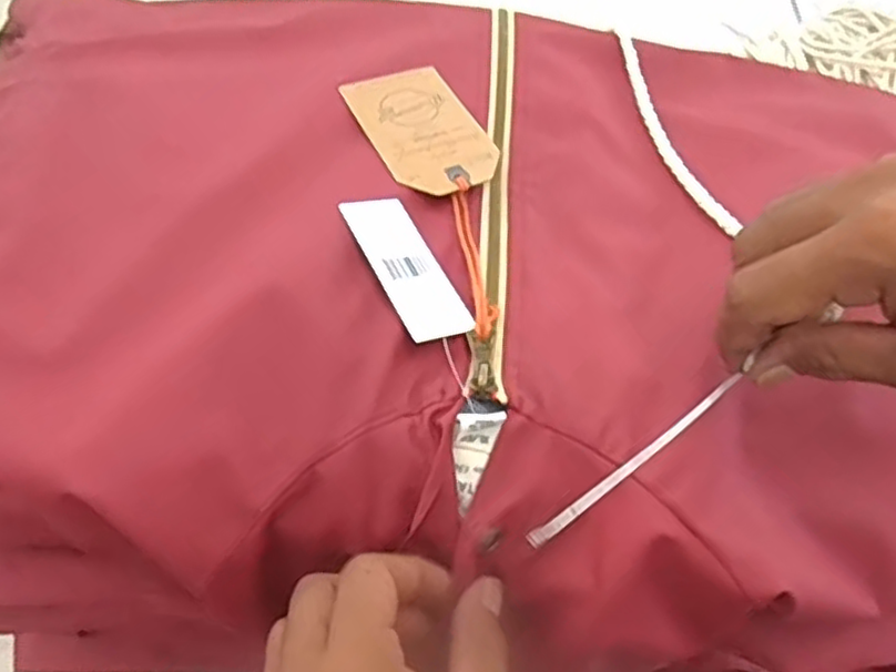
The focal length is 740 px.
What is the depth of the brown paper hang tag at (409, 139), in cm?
39.4
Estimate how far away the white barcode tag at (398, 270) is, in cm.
33.4
